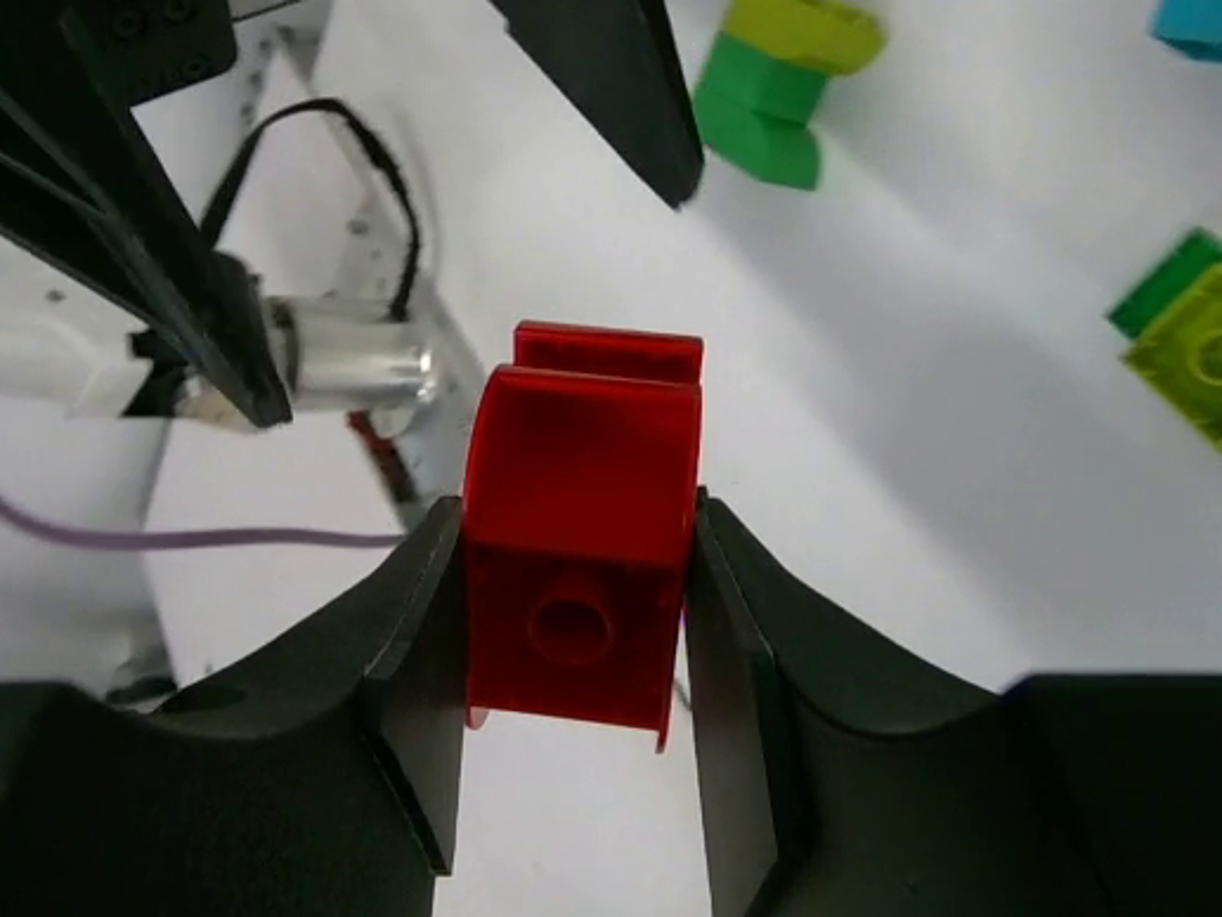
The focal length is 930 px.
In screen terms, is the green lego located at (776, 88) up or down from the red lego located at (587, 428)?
up
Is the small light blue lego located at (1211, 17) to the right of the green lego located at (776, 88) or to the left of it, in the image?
right
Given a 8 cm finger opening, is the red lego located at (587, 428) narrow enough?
Yep
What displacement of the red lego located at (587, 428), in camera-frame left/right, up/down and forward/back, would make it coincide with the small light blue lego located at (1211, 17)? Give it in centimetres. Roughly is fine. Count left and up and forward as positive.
[-14, 9, 8]
